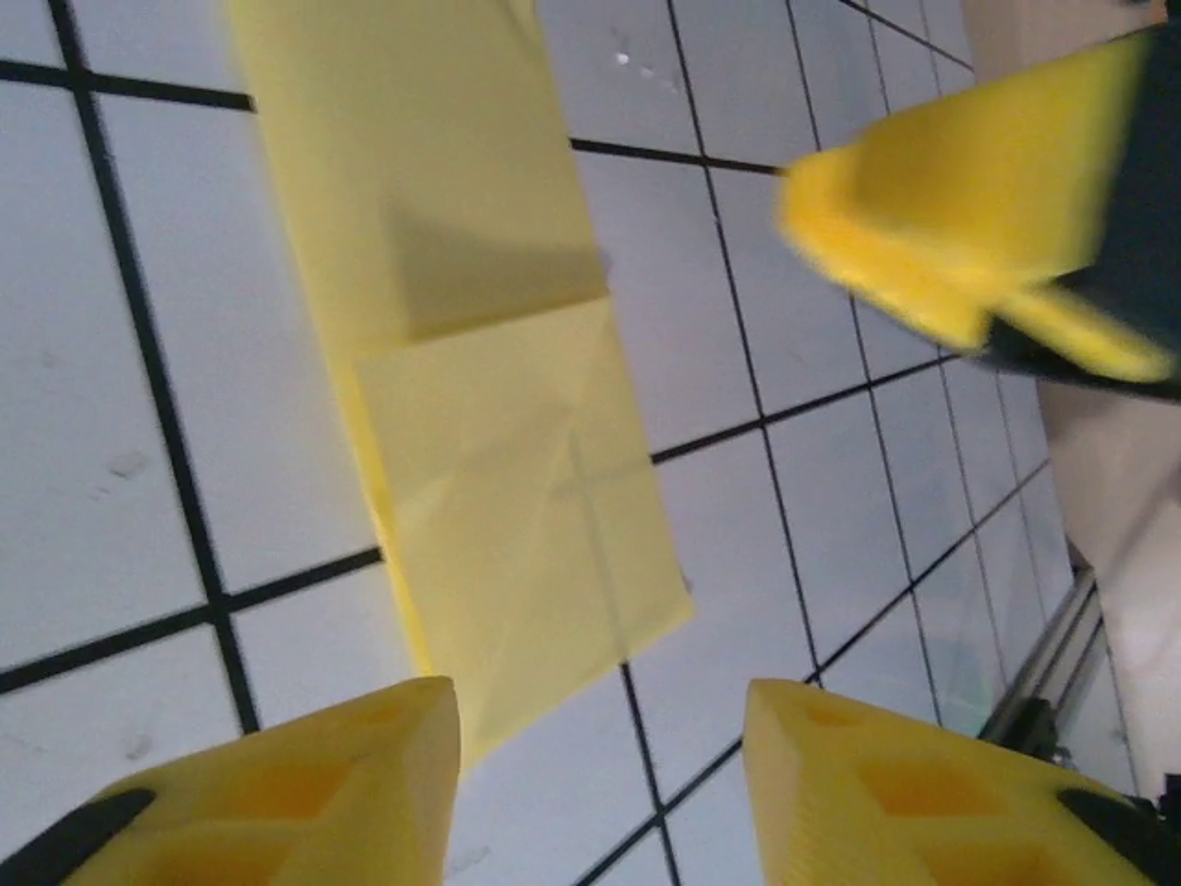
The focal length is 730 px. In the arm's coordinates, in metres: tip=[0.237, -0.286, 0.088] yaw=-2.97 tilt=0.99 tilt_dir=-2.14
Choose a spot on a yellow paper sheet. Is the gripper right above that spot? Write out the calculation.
Yellow paper sheet: at (416, 143)
Where the gripper would land: (316, 670)
Offset right in the picture ≈ 0.014 m
Offset up in the picture ≈ 0.126 m
Picture right, in the arm's axes = (cos(yaw), sin(yaw)) = (cos(-2.97), sin(-2.97)) = (-0.985, -0.171)
Picture up, in the arm's axes = (-sin(yaw), cos(yaw)) = (0.171, -0.985)
Move = offset right · picture right + offset up · picture up = 0.014 · (-0.985, -0.171) + 0.126 · (0.171, -0.985) = (0.008, -0.127) m
Goal = tip + move = (0.237, -0.286) + (0.008, -0.127) = (0.245, -0.413) m
Length of the move = √(0.008² + (-0.127)²) = 0.127 m
Lined up (within 0.02 m)? 0.127 ≥ 0.02, so no
